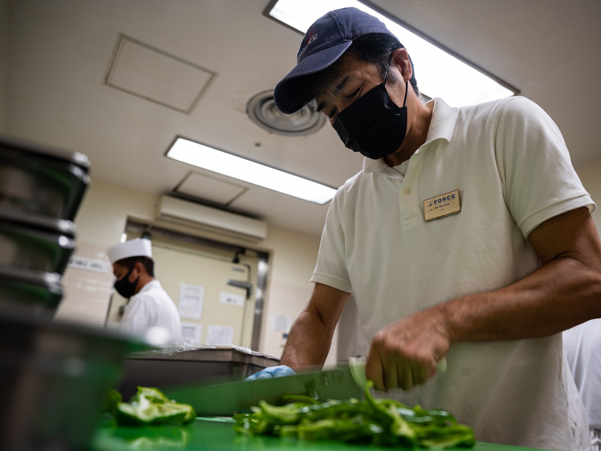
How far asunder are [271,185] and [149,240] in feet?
5.16

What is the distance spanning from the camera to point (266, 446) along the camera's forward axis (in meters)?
0.58

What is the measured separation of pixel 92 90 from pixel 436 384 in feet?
10.1

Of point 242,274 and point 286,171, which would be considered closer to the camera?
point 286,171

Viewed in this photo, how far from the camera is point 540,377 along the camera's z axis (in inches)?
40.6

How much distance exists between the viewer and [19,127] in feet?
12.4

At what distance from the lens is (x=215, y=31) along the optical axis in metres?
2.58

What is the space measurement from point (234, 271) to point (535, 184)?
464 cm

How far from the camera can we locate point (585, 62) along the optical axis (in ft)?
8.80

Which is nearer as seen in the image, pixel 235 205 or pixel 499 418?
pixel 499 418

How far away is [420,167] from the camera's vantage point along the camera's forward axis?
1332mm

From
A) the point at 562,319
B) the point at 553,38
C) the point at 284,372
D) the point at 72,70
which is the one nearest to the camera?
the point at 562,319

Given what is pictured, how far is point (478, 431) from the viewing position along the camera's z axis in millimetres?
1050

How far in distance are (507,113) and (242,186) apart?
356 centimetres

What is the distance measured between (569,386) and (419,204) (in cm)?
58

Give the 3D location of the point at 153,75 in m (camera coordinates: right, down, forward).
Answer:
(-0.96, -0.98, 2.98)

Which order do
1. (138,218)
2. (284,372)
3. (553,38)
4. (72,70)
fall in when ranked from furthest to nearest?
1. (138,218)
2. (72,70)
3. (553,38)
4. (284,372)

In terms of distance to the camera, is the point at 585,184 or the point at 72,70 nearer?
the point at 72,70

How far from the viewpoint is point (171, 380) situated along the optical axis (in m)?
1.69

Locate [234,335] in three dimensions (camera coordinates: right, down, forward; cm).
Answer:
(-76, 128, 528)

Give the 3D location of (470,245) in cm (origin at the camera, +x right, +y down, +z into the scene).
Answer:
(43, 5, 113)

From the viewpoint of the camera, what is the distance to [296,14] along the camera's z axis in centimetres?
240

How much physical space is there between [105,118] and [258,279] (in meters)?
2.69
